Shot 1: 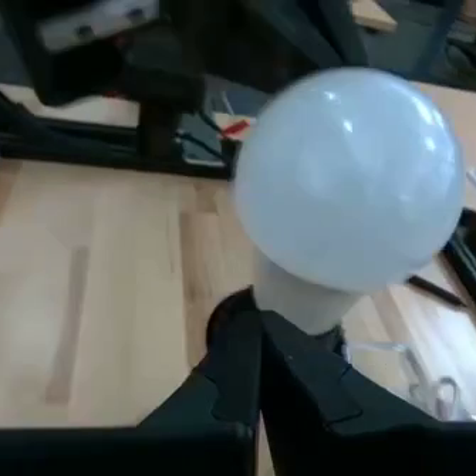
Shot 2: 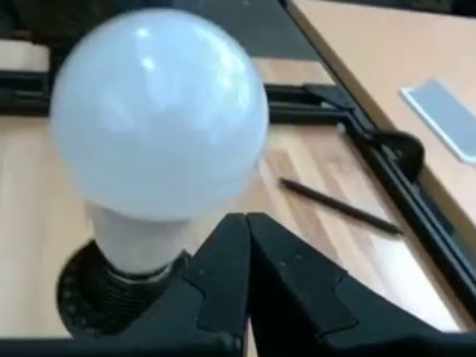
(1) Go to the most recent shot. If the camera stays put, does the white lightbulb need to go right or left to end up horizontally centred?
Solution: right
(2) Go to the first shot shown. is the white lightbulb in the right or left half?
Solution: right
